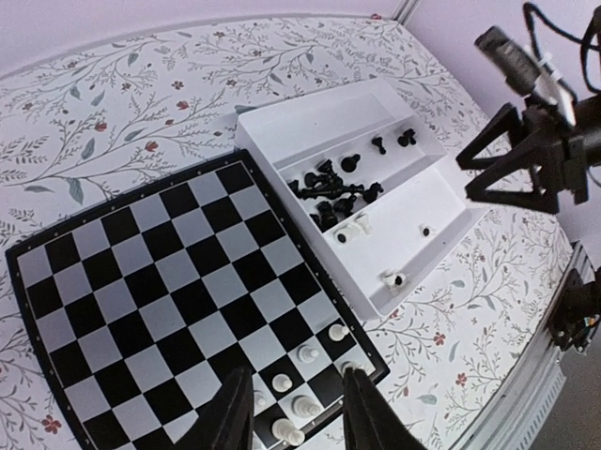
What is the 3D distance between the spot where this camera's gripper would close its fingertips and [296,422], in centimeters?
19.0

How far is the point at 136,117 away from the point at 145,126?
0.019m

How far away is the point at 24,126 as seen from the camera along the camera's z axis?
28.5 cm

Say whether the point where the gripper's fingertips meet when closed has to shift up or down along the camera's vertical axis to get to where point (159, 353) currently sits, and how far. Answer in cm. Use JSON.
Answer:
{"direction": "down", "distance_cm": 5.8}

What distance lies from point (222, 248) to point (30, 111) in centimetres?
32.2

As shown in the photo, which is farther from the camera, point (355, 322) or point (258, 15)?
point (258, 15)

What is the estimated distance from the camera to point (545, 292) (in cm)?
43.4

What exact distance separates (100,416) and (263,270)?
0.199 metres

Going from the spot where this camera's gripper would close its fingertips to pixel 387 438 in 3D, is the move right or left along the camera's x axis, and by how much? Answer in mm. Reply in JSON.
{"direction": "right", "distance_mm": 19}

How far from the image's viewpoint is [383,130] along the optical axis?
42.5 cm

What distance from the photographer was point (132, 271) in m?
0.253

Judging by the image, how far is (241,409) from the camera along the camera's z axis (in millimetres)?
79

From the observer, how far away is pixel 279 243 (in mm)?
310

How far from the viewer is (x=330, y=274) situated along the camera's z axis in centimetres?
32.3

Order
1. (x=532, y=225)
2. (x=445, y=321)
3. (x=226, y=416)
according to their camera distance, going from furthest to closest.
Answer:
1. (x=532, y=225)
2. (x=445, y=321)
3. (x=226, y=416)

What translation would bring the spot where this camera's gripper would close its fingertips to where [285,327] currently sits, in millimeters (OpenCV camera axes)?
(-11, 44, 181)

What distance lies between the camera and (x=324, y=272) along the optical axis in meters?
0.312

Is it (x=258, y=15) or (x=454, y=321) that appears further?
(x=258, y=15)

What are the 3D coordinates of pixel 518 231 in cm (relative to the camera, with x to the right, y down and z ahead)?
(38.8, 1.9, 47.2)

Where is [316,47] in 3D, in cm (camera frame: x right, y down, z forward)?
(3.3, -30.6, 50.8)

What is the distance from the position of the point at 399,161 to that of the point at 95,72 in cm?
44.9

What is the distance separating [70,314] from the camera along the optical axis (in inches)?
8.62

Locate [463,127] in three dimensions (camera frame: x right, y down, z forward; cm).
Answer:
(32.0, -17.9, 54.6)

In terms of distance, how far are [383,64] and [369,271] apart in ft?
1.388

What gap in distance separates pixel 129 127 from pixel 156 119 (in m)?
0.035

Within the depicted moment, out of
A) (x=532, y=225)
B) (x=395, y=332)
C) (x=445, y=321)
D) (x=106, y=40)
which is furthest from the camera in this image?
(x=532, y=225)

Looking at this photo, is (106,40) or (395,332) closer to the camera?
(395,332)
